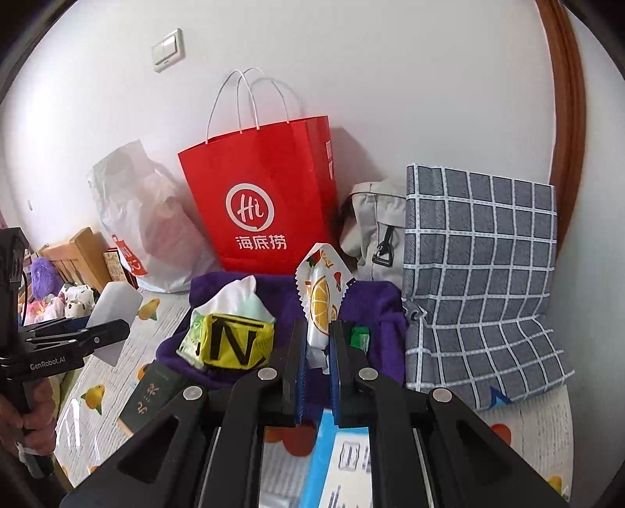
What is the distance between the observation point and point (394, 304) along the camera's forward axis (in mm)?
321

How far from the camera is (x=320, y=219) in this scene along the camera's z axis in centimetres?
35.4

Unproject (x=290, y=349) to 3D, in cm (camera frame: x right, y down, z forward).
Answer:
(-1.1, 3.5, 9.5)

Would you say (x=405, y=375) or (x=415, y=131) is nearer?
(x=405, y=375)

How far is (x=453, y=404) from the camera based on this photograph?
0.060 m

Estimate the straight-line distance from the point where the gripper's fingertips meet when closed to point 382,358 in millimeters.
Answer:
187

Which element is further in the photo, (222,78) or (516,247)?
(222,78)

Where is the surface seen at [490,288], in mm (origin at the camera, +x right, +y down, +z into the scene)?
(242, 32, 272)

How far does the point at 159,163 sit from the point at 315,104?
1.308ft

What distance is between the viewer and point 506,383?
0.202 meters

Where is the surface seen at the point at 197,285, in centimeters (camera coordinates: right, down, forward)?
(-22.3, 3.7, 40.8)

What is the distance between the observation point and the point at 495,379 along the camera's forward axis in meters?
0.213

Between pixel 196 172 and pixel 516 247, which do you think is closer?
pixel 516 247

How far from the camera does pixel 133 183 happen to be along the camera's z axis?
301 millimetres

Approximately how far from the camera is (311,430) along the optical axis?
237 mm

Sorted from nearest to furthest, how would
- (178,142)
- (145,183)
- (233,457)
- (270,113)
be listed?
1. (233,457)
2. (145,183)
3. (270,113)
4. (178,142)

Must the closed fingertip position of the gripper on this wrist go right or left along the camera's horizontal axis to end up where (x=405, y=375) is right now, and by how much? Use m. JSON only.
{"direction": "right", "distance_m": 0.102}

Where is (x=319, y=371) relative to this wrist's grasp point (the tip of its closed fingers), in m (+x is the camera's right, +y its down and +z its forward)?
(0.002, 0.102, 0.165)

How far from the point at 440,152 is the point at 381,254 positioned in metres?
0.222

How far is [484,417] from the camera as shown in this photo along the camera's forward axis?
0.199 meters

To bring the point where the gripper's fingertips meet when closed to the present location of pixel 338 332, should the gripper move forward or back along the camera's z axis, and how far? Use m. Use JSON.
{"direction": "back", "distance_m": 0.019}

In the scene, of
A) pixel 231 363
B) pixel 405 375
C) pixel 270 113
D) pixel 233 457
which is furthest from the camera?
pixel 270 113

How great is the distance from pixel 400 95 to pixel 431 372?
1.371 feet

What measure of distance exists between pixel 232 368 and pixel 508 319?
0.415 meters

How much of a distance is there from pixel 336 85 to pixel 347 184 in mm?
188

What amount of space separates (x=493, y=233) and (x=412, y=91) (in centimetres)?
26.3

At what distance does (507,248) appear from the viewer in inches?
10.07
